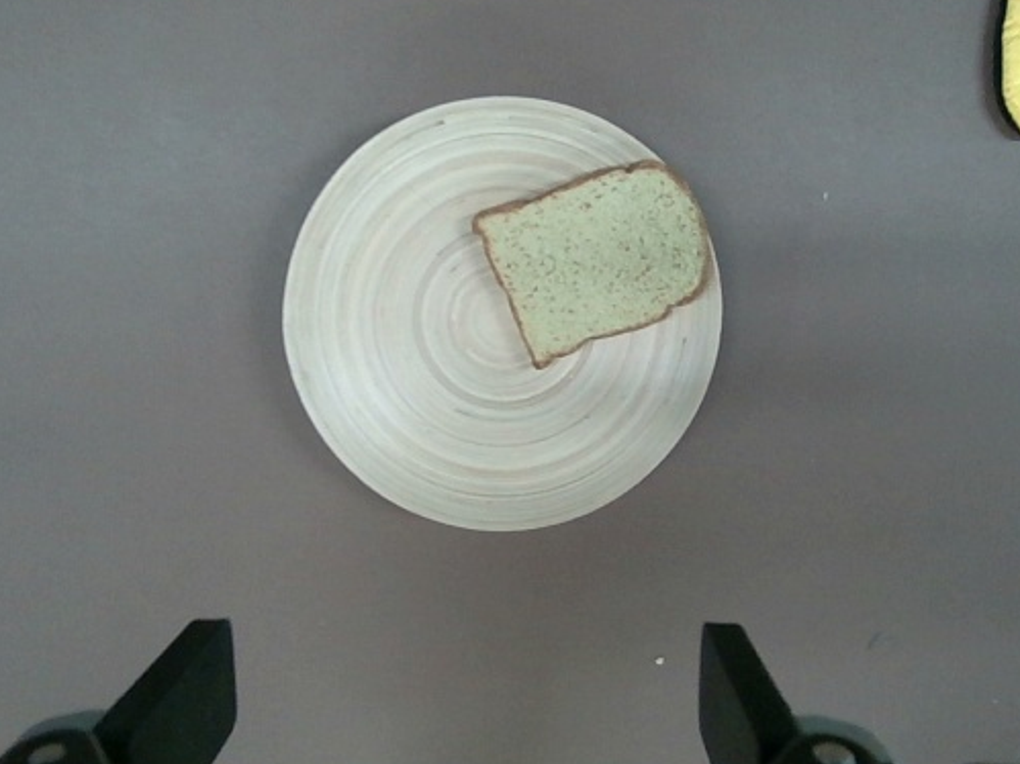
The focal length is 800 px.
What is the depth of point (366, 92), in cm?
54.7
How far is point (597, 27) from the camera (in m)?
0.554
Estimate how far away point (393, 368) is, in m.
0.570
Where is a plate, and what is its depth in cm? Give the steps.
Pixel: (418, 383)
Edge pixels: (389, 127), (608, 501)
Size in the image = sqrt((608 - 389)^2 + (501 - 127)^2) = 433 px
Physical size ≈ 30.6 cm
Depth = focal length * physical size / size in the image = 800 * 30.6 / 433 = 56.5 cm
